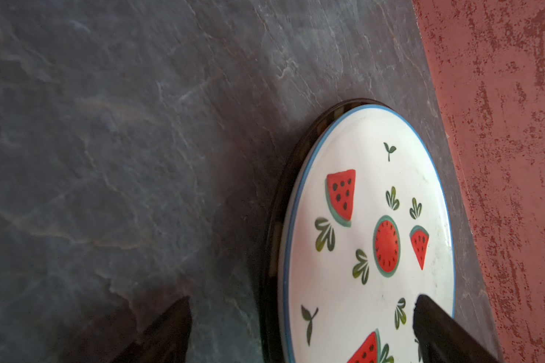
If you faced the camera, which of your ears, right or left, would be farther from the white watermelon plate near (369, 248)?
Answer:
Right
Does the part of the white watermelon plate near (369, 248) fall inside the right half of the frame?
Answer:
Yes
